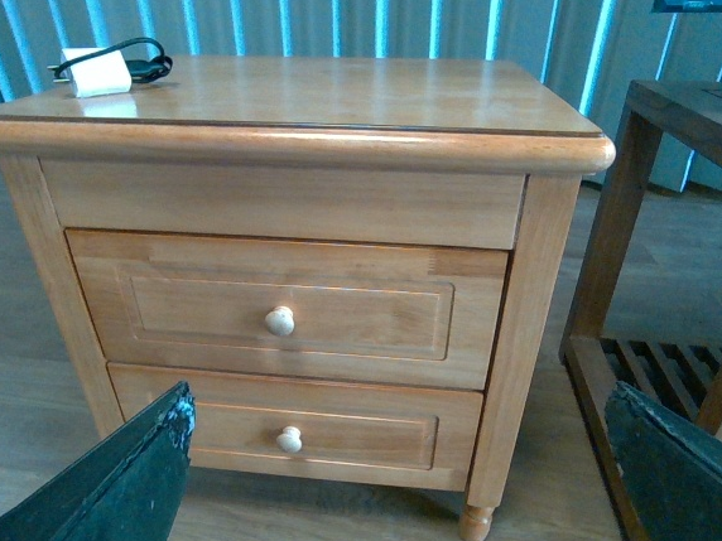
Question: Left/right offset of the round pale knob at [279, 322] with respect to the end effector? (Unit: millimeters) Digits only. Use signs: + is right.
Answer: -68

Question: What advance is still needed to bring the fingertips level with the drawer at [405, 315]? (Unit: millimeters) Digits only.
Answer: 282

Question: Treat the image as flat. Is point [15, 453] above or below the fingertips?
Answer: below

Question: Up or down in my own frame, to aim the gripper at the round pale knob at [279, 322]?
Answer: down

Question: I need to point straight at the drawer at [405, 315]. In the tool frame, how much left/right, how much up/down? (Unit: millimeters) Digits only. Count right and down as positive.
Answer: 39, 172

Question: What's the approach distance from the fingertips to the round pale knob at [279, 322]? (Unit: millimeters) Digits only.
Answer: 276

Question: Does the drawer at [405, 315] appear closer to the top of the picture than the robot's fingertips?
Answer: yes

